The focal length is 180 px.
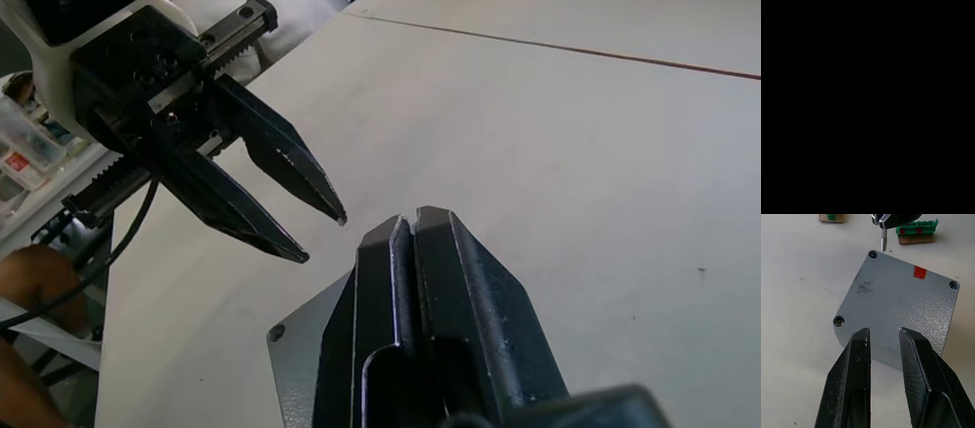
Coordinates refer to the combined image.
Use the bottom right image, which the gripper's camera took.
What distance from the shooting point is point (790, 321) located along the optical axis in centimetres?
17.9

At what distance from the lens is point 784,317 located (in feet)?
0.591

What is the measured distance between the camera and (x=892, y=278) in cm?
14.0

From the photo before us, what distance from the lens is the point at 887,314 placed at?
130mm

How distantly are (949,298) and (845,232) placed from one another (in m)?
0.155

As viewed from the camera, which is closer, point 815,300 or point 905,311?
point 905,311

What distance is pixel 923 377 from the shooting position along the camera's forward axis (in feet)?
0.203

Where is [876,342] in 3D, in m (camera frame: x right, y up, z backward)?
(0.005, -0.014, -0.123)

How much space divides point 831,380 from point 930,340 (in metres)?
0.082

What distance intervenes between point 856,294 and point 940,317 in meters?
0.063

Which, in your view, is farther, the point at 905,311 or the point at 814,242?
the point at 814,242

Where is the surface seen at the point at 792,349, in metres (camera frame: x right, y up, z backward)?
(-0.070, -0.027, -0.170)

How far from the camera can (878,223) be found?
11.8 centimetres

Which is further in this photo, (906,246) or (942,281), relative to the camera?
(906,246)

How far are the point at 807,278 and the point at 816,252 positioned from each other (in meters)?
0.037

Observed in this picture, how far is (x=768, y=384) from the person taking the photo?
0.158m

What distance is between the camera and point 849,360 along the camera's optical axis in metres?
0.067
